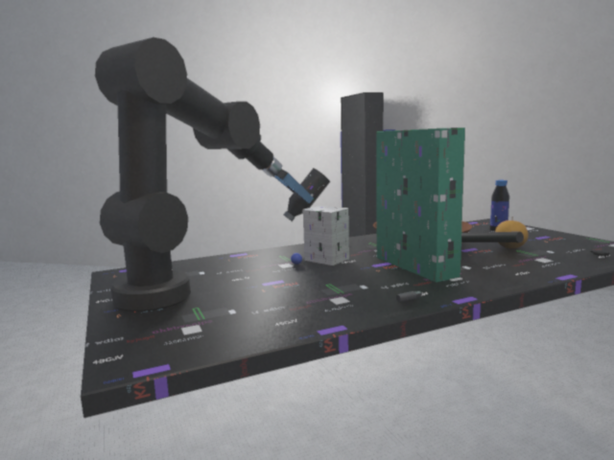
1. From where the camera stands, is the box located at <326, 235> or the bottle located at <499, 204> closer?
the box
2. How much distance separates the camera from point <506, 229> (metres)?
1.01 m
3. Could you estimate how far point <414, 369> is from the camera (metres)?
2.07 m
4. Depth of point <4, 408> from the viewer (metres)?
1.87 m
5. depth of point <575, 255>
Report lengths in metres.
0.96 m
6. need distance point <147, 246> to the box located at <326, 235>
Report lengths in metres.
0.38 m
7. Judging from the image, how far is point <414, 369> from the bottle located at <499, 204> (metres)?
1.12 m
